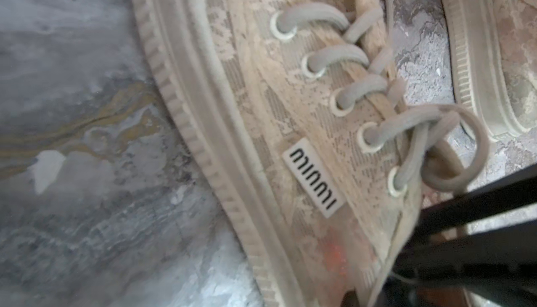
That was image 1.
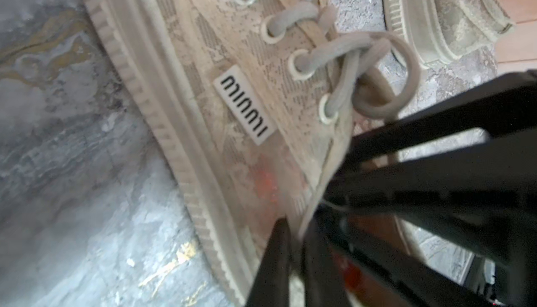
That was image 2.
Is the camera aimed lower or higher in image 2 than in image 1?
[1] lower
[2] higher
[1] lower
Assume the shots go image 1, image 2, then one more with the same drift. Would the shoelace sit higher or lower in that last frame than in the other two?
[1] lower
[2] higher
[2] higher
